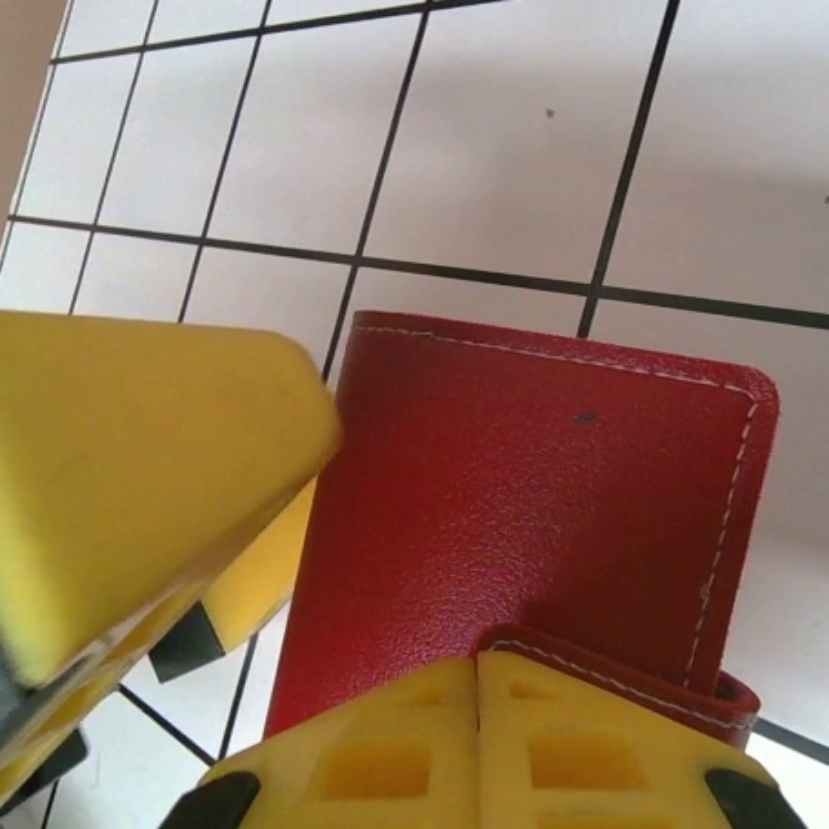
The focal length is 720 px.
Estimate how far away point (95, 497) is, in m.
0.06
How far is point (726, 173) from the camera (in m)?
0.20
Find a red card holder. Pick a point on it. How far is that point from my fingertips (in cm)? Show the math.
Where the fingertips would meet: at (477, 696), depth ~ 9.3 cm
Red card holder: at (553, 486), depth ~ 10.0 cm
Ahead = object depth - fingertip depth = 10.0 - 9.3 = 0.7 cm
Right of the fingertips ~ 1.1 cm
Down from the fingertips ~ -2.7 cm
Straight-line distance = sqrt(ahead**2 + right**2 + down**2) = sqrt(0.7**2 + 1.1**2 + (-2.7)**2) = 3.0 cm
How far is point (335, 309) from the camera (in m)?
0.27
